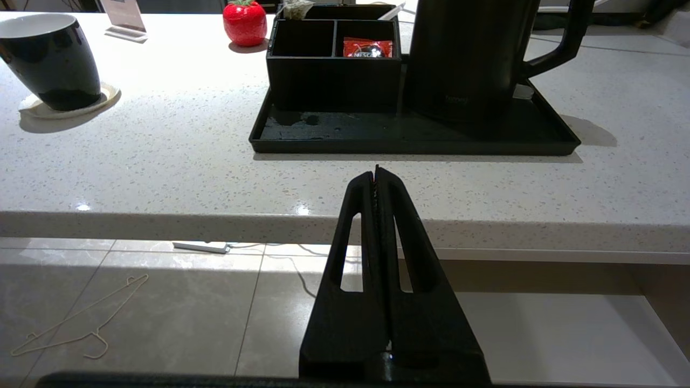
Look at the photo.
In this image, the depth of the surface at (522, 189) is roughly 0.34 m.
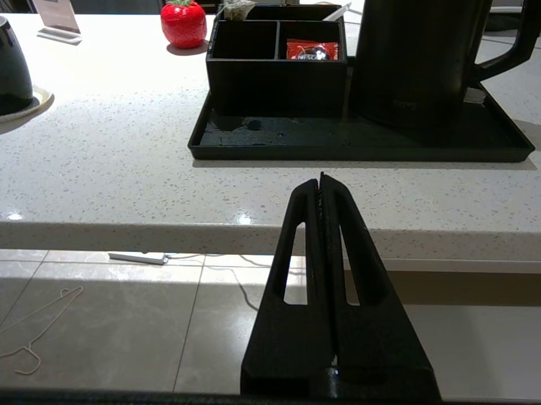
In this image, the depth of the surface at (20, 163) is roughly 0.39 m.
